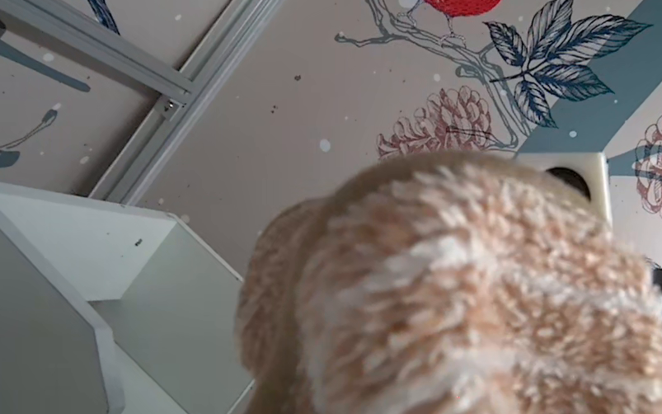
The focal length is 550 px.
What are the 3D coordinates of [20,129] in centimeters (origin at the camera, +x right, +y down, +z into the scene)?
(-35.5, -8.0, 77.8)

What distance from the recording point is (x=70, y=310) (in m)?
0.32

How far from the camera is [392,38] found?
81.9 centimetres

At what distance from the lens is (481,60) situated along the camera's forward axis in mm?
776

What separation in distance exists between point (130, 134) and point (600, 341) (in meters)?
0.92

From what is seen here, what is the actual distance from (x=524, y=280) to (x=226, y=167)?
2.720ft

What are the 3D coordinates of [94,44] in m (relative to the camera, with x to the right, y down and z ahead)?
(-0.250, -0.164, 0.716)

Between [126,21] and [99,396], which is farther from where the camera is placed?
[126,21]

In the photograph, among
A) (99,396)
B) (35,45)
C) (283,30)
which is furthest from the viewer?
(283,30)

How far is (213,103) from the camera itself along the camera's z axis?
89.3 cm

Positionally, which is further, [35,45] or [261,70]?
[261,70]

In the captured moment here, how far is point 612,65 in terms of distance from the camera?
720mm

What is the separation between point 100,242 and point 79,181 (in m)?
0.49

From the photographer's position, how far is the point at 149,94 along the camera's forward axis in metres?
0.90

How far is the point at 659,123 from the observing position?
27.27 inches

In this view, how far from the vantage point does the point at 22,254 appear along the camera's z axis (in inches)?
12.94

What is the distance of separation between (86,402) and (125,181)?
0.63 m

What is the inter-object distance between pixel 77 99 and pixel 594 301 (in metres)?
0.83

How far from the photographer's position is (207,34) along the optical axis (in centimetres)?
88.0

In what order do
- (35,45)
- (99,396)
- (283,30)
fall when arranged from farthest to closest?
(283,30)
(35,45)
(99,396)

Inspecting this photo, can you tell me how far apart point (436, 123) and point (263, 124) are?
0.830 ft

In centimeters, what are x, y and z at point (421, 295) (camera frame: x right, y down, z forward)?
(1.1, 1.0, 6.2)
